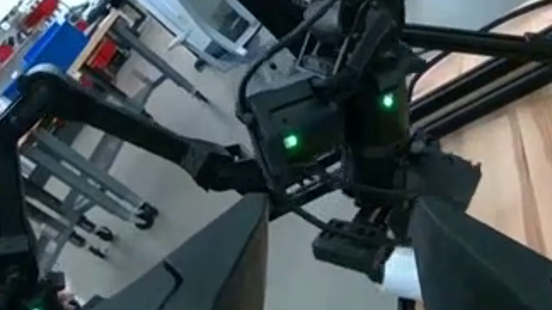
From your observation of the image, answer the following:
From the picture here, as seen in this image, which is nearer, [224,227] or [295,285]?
[224,227]

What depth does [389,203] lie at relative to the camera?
469 mm

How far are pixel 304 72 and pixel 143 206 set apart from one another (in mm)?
3280

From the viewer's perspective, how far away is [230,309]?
0.07 meters

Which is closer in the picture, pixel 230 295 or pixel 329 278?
pixel 230 295

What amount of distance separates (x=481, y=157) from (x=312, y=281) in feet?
5.22

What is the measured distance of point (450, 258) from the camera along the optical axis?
0.280 ft

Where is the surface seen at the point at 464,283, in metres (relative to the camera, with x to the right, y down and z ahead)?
(0.028, 0.019, 0.081)

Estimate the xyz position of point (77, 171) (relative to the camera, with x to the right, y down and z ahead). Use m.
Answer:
(-1.253, 0.099, 3.522)

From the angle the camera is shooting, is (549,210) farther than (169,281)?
Yes

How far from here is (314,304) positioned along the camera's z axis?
6.735ft

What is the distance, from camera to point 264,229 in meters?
0.09

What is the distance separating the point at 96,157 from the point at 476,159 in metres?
3.62

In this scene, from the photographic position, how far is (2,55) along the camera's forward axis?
455.1 cm

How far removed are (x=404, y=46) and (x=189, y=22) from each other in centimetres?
324.2

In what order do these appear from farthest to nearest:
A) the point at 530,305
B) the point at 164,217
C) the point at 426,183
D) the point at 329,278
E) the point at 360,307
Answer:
the point at 164,217
the point at 329,278
the point at 360,307
the point at 426,183
the point at 530,305

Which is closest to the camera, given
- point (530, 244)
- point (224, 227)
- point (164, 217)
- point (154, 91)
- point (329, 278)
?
point (224, 227)

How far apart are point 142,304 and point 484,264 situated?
45 mm

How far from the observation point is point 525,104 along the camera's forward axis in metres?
0.62

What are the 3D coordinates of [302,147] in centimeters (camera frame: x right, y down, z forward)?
(1.9, -0.6, 40.5)

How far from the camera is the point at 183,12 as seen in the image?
3.58m

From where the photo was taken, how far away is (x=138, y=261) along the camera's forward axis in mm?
3318
